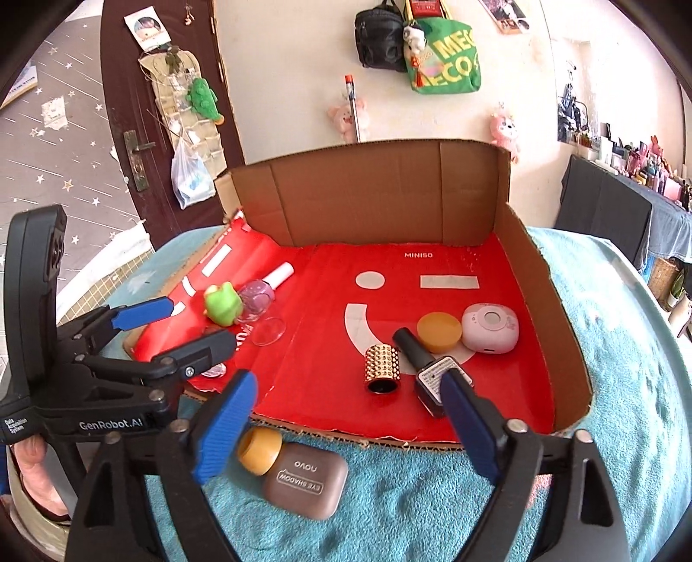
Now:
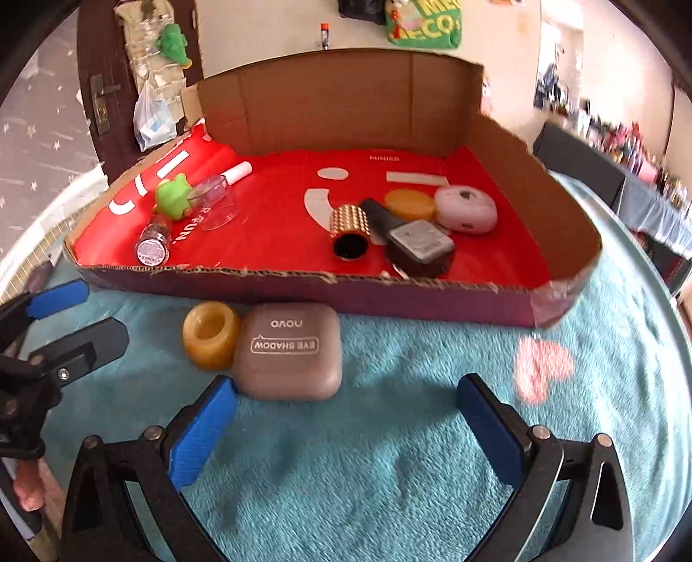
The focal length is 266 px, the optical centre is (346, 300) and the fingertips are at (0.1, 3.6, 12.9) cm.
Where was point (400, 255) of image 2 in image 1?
[425, 395]
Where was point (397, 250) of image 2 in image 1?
[422, 389]
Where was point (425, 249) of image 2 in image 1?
[444, 395]
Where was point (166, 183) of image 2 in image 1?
[214, 291]
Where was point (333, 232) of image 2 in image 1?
[369, 377]
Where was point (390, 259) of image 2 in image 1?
[417, 393]
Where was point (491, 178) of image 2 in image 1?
[516, 281]
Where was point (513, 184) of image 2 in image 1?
[534, 303]
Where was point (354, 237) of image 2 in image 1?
[386, 381]
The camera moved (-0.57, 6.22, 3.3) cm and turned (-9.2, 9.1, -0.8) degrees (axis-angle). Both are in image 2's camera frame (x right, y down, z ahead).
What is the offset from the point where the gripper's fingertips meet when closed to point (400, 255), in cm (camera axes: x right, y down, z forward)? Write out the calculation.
Same point in image 1: (425, 395)
Lens distortion: too large to triangulate
Estimated depth ≈ 14.6 cm
Right of the camera = (x - centre x) × depth / focal length = (400 - 346) × 14.6 / 266 = 3.0 cm
Down from the camera = (y - centre y) × depth / focal length = (255 - 300) × 14.6 / 266 = -2.5 cm
Offset = (right, down, depth) - fingertips = (3.0, -2.5, 14.6) - (0.1, 3.6, 12.9) = (2.9, -6.1, 1.7) cm
Between the fingers? no
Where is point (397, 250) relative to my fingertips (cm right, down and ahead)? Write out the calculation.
Same point in image 1: (422, 389)
Lens distortion: too large to triangulate
Estimated depth ≈ 14.7 cm
Right of the camera ≈ 2.9 cm
Down from the camera ≈ -2.9 cm
Offset = (right, down, depth) - fingertips = (2.9, -2.9, 14.7) - (0.1, 3.6, 12.9) = (2.8, -6.5, 1.8) cm
Between the fingers? no
